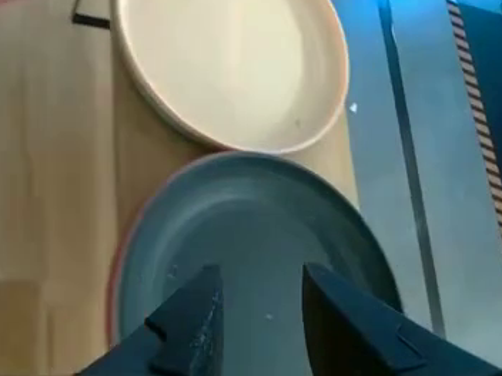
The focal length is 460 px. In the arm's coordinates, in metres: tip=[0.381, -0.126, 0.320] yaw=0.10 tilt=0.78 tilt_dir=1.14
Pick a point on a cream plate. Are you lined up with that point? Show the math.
Cream plate: pixel (230, 32)
Going straight down, the gripper lands at: (119, 312)
Offset right in the picture ≈ 0.083 m
Offset up in the picture ≈ 0.214 m
Picture right, in the arm's axes = (cos(yaw), sin(yaw)) = (cos(0.10), sin(0.10)) = (0.995, 0.100)
Picture up, in the arm's axes = (-sin(yaw), cos(yaw)) = (-0.100, 0.995)
Move = offset right * picture right + offset up * picture up = 0.083 * (0.995, 0.100) + 0.214 * (-0.100, 0.995) = (0.061, 0.221) m
New position = tip + move = (0.381, -0.126) + (0.061, 0.221) = (0.442, 0.095) m
Distance to move = sqrt(0.061^2 + 0.221^2) = 0.229 m
Lined up (within 0.02 m)? 0.229 >= 0.02, so no
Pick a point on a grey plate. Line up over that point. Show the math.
Grey plate: pixel (246, 215)
Going straight down, the gripper lands at: (119, 312)
Offset right in the picture ≈ 0.080 m
Offset up in the picture ≈ 0.062 m
Picture right, in the arm's axes = (cos(yaw), sin(yaw)) = (cos(0.10), sin(0.10)) = (0.995, 0.100)
Picture up, in the arm's axes = (-sin(yaw), cos(yaw)) = (-0.100, 0.995)
Move = offset right * picture right + offset up * picture up = 0.080 * (0.995, 0.100) + 0.062 * (-0.100, 0.995) = (0.073, 0.070) m
New position = tip + move = (0.381, -0.126) + (0.073, 0.070) = (0.454, -0.056) m
Distance to move = sqrt(0.073^2 + 0.070^2) = 0.101 m
Lined up to begin with (within 0.02 m)? 0.101 >= 0.02, so no
